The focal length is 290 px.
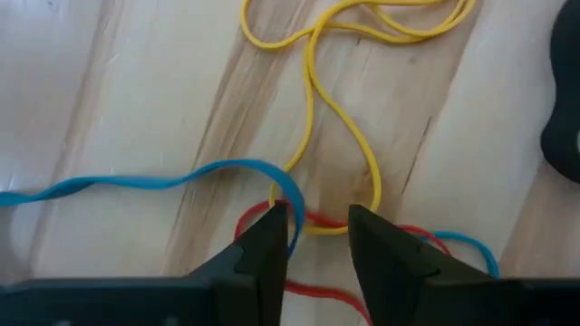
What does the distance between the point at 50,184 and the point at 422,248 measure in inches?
5.69

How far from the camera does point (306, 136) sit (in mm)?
116

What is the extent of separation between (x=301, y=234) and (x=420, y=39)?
0.292 ft

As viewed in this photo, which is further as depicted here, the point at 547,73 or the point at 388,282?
the point at 547,73

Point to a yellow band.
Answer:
(337, 136)

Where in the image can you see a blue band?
[181, 177]

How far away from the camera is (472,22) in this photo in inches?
4.37

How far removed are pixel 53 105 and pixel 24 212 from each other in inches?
1.89

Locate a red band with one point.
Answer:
(312, 222)

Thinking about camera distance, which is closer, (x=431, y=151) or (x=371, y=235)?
(x=371, y=235)

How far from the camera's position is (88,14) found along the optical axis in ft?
0.385

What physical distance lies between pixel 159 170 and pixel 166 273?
4.3 centimetres

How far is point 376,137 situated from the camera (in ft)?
0.379

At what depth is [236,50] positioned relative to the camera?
11.6 cm

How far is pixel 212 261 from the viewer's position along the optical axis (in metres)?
0.065

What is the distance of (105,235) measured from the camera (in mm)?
123

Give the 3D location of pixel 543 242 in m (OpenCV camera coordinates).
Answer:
(0.099, 0.030, 0.115)

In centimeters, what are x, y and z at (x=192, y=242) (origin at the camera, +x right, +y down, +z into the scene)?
(-4.2, 3.2, 12.2)

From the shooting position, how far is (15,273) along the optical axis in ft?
0.415

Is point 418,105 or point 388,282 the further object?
point 418,105
